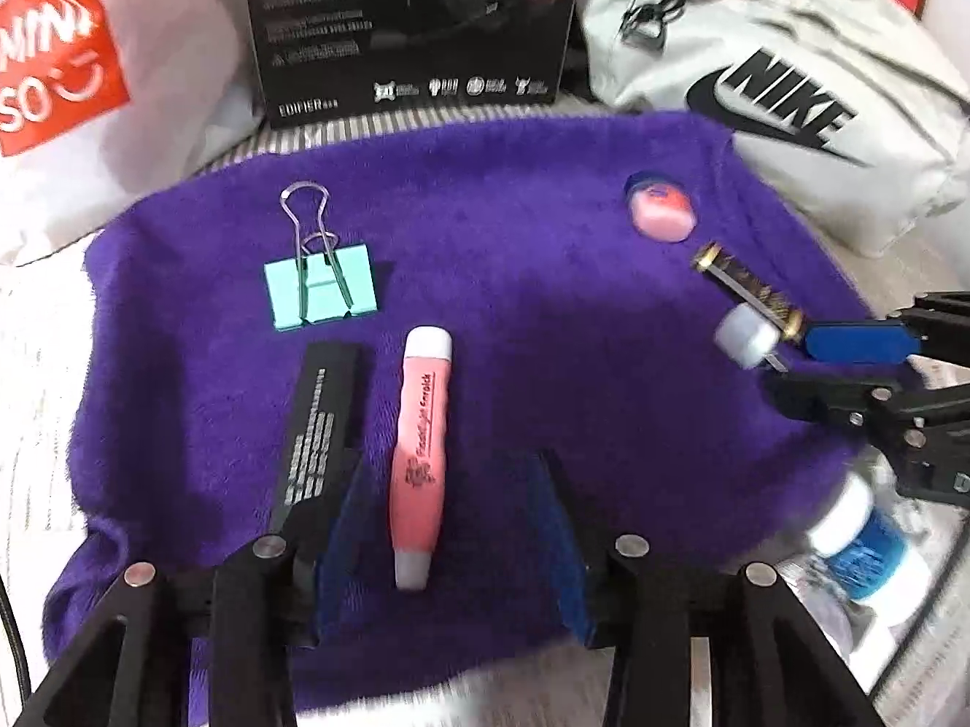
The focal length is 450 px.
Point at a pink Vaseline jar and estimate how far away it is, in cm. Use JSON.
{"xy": [659, 210], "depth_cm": 19.7}
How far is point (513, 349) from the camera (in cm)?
16.9
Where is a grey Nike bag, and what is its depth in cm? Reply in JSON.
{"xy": [778, 82], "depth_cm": 19.6}
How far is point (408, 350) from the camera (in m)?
0.155
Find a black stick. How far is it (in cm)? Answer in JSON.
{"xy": [319, 418], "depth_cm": 14.0}
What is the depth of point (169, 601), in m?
0.062
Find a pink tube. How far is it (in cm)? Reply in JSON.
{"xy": [421, 440], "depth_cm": 13.6}
